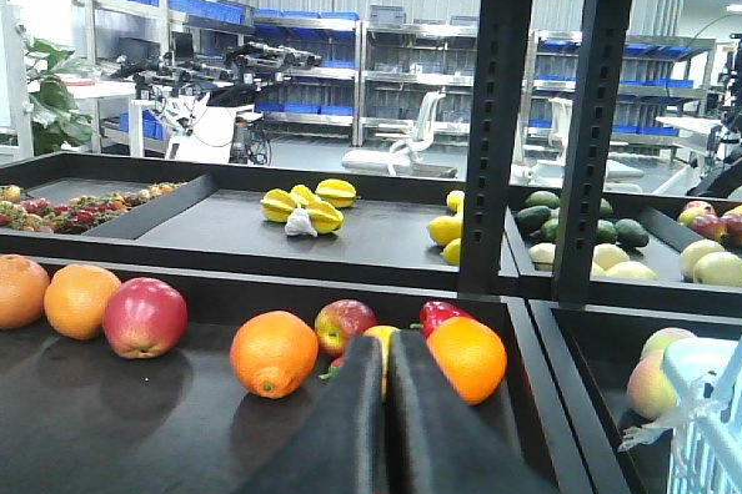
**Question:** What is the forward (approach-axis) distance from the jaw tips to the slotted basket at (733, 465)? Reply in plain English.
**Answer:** The fingertips would draw even with the slotted basket at (733, 465) after a forward move of 18.6 centimetres.

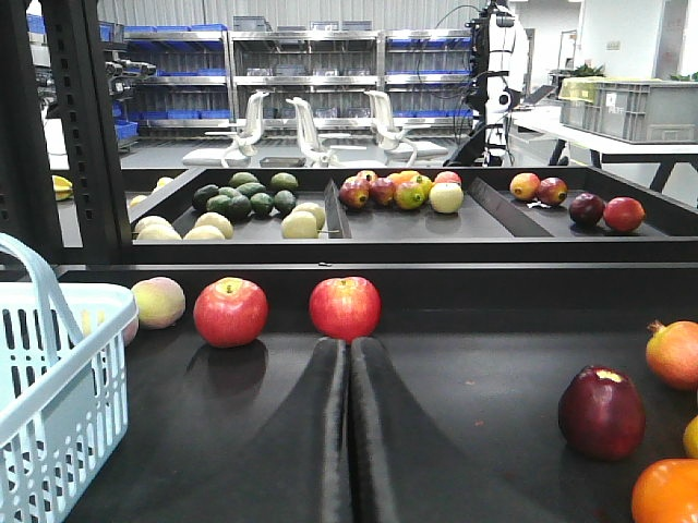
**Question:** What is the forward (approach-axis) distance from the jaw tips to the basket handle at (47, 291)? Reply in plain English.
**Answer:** The fingertips would draw even with the basket handle at (47, 291) after a forward move of 25.7 centimetres.

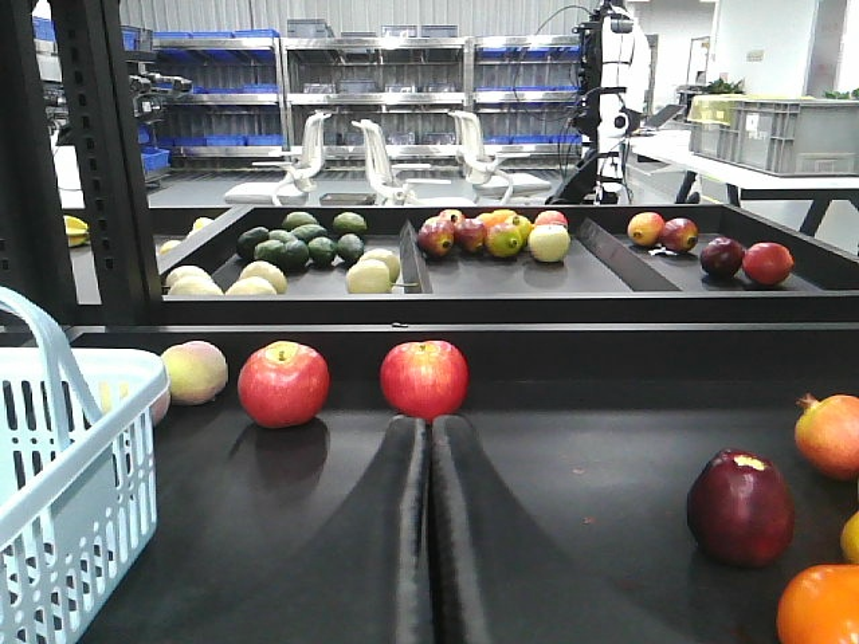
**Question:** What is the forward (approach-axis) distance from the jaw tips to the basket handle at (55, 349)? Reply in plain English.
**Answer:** The fingertips would draw even with the basket handle at (55, 349) after a forward move of 25.9 centimetres.

